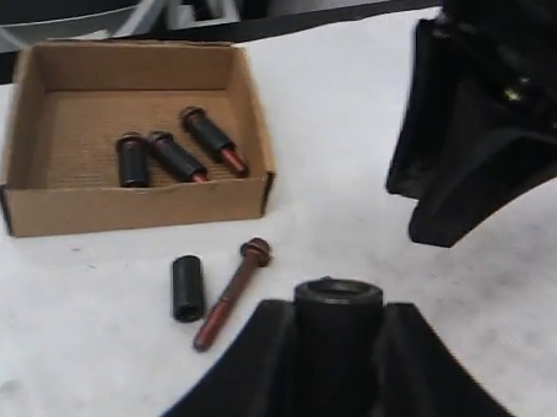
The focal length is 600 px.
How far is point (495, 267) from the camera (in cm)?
40.1
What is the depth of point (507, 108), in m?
0.204
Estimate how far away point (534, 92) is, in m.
0.199
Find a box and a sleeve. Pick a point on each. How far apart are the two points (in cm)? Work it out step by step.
Box: pixel (135, 210), depth ≈ 35.7 cm
Sleeve: pixel (336, 406), depth ≈ 10.7 cm
Difference in the image plane ≈ 11.8 cm
Depth difference = 35.7 - 10.7 = 25.0 cm
Distance = √(difference in the image plane² + depth difference²) = √(11.8² + 25.0²) = 27.6 cm
